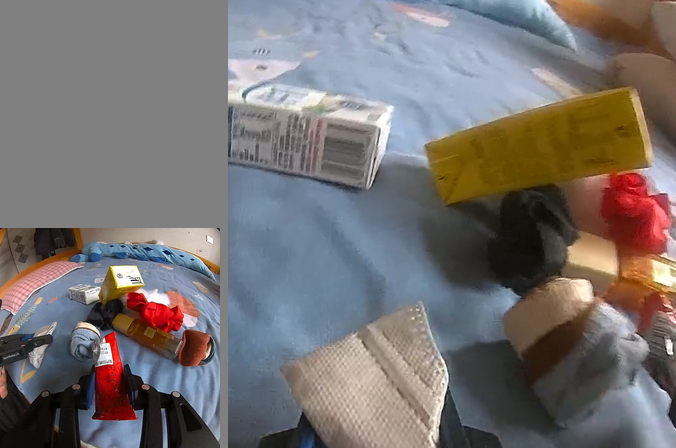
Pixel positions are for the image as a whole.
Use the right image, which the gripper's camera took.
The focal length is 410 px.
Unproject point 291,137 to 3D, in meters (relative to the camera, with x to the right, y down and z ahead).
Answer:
(-0.083, -0.048, 0.202)

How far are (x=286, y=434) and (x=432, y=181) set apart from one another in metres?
0.191

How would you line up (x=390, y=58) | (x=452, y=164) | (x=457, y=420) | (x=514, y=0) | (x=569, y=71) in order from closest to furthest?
(x=457, y=420)
(x=452, y=164)
(x=390, y=58)
(x=569, y=71)
(x=514, y=0)

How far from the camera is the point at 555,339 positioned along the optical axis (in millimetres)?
159

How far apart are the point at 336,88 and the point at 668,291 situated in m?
0.306

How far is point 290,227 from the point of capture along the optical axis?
0.187 metres

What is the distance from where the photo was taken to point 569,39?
3.620ft

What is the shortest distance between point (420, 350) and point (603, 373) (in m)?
0.086

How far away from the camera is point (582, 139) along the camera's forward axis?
0.638 ft

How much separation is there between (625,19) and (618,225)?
1.504m

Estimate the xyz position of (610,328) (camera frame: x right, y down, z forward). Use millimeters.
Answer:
(66, 40, 155)

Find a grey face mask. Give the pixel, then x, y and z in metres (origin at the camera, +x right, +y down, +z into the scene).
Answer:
(377, 408), at (-0.018, 0.045, 0.091)

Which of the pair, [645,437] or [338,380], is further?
[645,437]

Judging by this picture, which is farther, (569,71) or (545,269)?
(569,71)

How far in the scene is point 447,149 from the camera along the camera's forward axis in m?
0.227

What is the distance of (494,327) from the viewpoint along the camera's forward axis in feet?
0.614

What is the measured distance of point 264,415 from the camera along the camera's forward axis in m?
0.117

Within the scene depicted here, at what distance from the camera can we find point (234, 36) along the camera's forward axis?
1.376 feet
